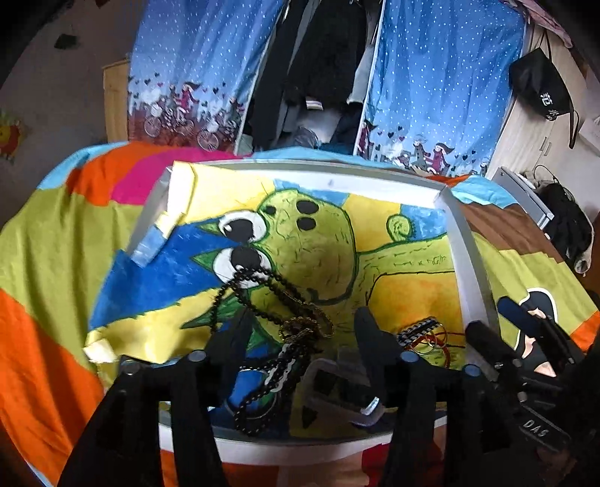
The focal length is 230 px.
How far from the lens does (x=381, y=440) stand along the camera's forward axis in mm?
110

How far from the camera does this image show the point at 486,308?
17.4 centimetres

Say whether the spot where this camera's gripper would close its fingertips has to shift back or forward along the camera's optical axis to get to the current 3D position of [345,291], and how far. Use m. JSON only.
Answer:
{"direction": "forward", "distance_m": 0.070}

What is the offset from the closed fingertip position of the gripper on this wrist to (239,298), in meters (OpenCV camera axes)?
(-0.053, 0.005, 0.058)

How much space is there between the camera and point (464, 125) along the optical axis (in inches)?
25.20

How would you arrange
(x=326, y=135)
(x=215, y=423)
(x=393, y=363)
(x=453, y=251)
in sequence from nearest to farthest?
1. (x=393, y=363)
2. (x=215, y=423)
3. (x=453, y=251)
4. (x=326, y=135)

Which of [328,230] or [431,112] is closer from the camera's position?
[328,230]

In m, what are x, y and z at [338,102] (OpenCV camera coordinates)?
(0.158, -0.638, 0.821)

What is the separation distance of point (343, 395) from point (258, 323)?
88mm

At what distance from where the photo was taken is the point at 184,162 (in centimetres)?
21.0

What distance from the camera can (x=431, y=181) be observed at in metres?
0.25

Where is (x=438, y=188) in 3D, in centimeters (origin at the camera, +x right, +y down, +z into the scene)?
(17.7, -8.2, 25.1)

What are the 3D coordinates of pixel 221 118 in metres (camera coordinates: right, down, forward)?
(-0.298, -0.502, 0.721)

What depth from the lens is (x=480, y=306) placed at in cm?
18.1

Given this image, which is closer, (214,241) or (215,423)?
(215,423)

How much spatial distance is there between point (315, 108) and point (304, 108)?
43mm

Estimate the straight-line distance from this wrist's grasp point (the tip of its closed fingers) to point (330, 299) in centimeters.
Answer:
7.0

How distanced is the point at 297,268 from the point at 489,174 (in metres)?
1.13

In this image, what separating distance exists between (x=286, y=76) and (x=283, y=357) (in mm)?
866

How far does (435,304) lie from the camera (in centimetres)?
19.8

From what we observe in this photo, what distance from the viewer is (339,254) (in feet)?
0.72

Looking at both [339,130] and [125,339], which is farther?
[339,130]

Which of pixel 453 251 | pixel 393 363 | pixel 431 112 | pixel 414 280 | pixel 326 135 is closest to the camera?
pixel 393 363

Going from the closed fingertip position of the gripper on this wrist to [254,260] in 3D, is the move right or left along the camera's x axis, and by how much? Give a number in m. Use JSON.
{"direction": "left", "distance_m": 0.043}

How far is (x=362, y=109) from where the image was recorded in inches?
29.20

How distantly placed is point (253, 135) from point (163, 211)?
74.8 cm

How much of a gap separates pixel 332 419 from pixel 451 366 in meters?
0.12
